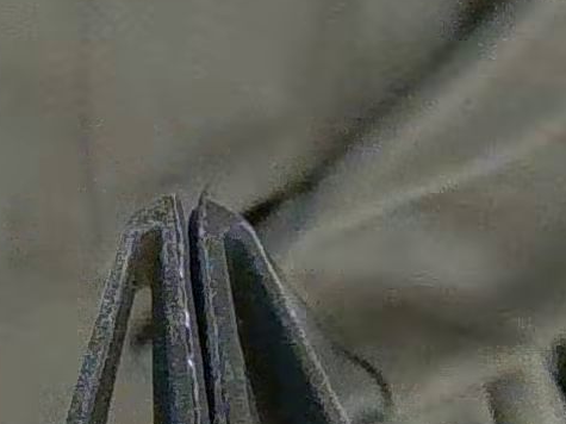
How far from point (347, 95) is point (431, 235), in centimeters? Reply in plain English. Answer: The vector from point (431, 235) to point (347, 95) has a length of 8.0 cm.
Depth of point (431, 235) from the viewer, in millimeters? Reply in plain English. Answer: The range from the camera to point (431, 235) is 334 mm.
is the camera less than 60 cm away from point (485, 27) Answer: yes
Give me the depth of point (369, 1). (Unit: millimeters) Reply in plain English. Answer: The distance from the camera to point (369, 1) is 287 mm.
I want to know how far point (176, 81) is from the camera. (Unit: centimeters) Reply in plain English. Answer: The estimated depth of point (176, 81) from the camera is 25.1 cm.
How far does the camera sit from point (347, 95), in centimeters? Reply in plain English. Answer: Seen from the camera, point (347, 95) lies at a depth of 28.3 cm.
